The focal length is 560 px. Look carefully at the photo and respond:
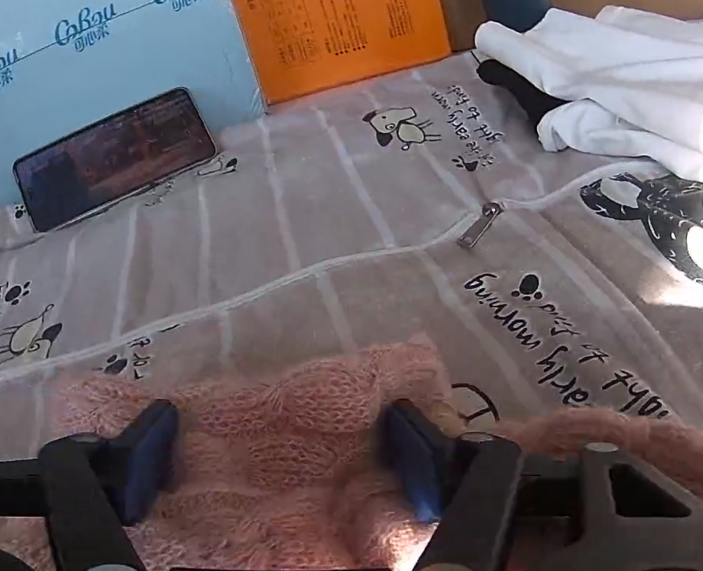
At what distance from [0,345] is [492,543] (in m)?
0.287

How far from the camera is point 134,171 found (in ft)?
1.369

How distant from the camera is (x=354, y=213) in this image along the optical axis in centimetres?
28.7

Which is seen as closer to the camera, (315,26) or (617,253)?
(617,253)

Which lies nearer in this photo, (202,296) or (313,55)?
(202,296)

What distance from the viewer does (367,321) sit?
21.8 centimetres

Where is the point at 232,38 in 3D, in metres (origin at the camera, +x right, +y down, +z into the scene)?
(-0.097, -0.211, 0.448)

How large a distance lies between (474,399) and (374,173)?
0.576 ft

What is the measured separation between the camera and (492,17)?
0.476 metres

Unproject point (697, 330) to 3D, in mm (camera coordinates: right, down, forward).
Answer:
(121, 16, 172)

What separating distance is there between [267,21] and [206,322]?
0.368 m

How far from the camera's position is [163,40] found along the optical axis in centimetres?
42.0

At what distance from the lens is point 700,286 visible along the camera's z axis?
7.44 inches

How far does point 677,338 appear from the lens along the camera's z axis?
17.2 centimetres

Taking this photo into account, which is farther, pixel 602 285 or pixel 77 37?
pixel 77 37

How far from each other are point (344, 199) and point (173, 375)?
135 mm

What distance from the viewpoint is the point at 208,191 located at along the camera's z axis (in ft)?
1.141
